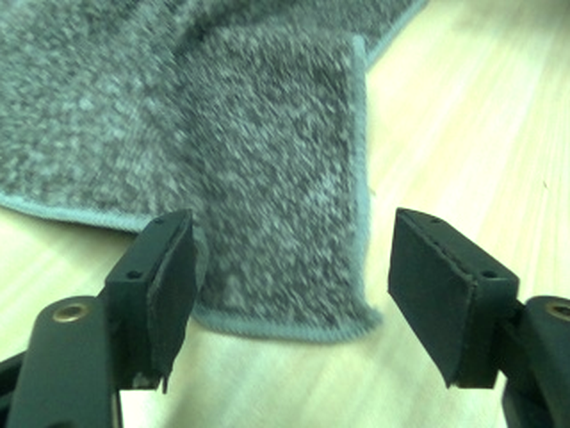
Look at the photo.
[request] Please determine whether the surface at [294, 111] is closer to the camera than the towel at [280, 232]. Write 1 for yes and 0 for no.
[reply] 0
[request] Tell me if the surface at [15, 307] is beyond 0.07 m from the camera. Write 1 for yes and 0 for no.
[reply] 1
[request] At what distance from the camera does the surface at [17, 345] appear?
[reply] 0.104 m
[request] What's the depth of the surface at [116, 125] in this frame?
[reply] 0.154 m
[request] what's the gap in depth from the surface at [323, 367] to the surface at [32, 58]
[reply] 0.061 m
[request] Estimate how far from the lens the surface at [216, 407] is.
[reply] 0.103 m
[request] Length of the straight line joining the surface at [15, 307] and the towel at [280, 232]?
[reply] 0.086 m
